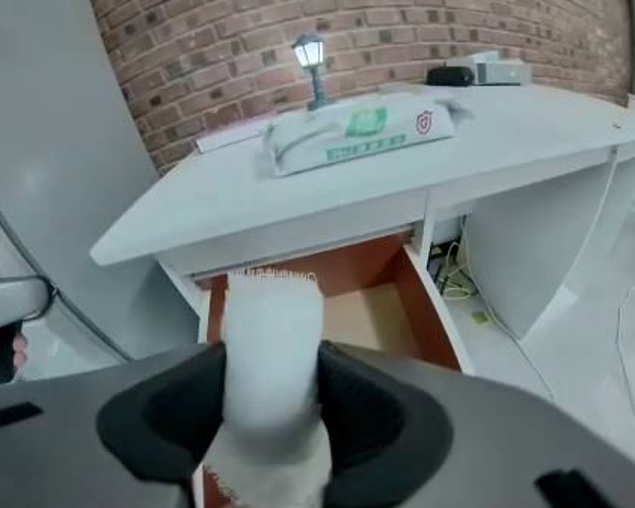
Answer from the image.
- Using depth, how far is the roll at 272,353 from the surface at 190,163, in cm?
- ~35.1cm
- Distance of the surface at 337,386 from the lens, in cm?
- ~9.6cm
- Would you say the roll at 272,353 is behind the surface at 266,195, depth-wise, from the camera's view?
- no
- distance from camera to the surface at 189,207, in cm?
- ~18.0cm
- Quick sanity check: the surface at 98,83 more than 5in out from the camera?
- yes
